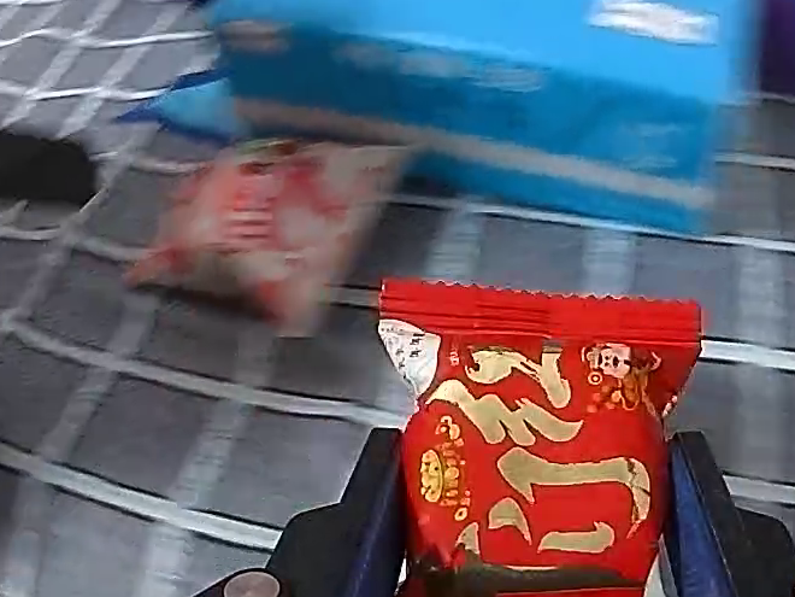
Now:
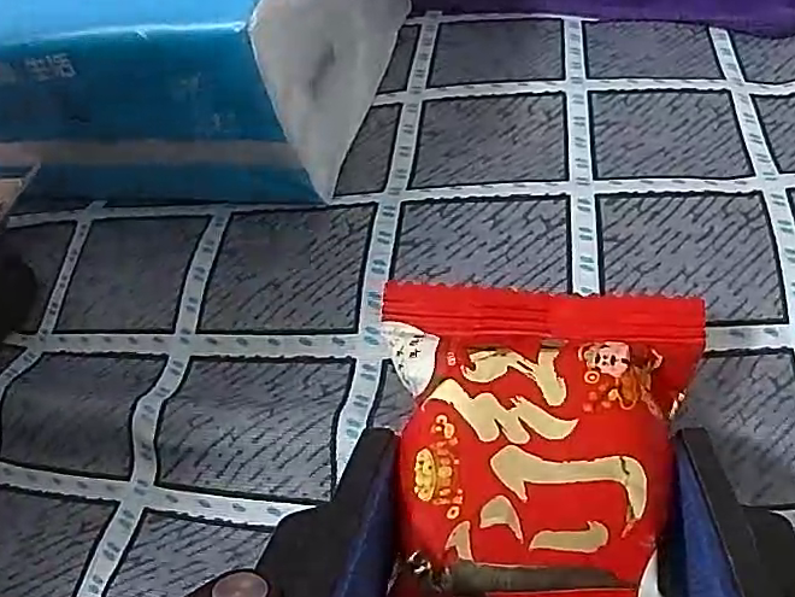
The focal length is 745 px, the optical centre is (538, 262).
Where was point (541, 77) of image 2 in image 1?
out of view
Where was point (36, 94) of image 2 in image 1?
[468, 95]
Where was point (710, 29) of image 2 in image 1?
out of view
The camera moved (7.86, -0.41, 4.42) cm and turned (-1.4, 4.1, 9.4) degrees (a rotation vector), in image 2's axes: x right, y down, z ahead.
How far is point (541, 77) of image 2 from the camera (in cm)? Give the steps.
Same point in image 1: out of view, so can't triangulate
Depth ≈ 19.3 cm
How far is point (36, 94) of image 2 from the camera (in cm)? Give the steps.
Same point in image 1: (468, 95)
Lens distortion: too large to triangulate
Depth ≈ 14.2 cm
